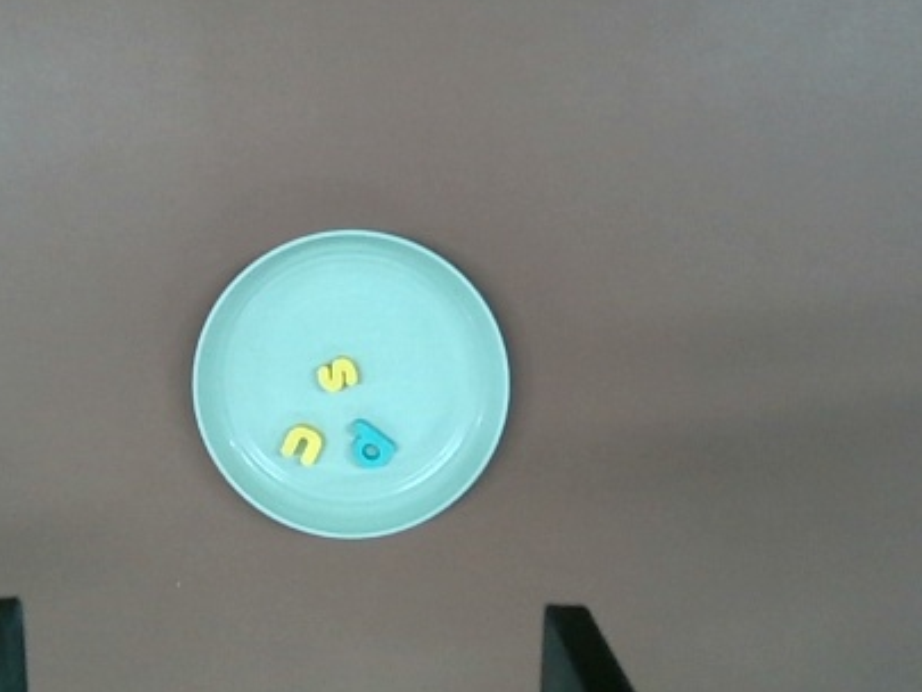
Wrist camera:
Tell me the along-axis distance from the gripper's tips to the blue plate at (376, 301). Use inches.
15.9 inches
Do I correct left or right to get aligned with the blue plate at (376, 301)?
right
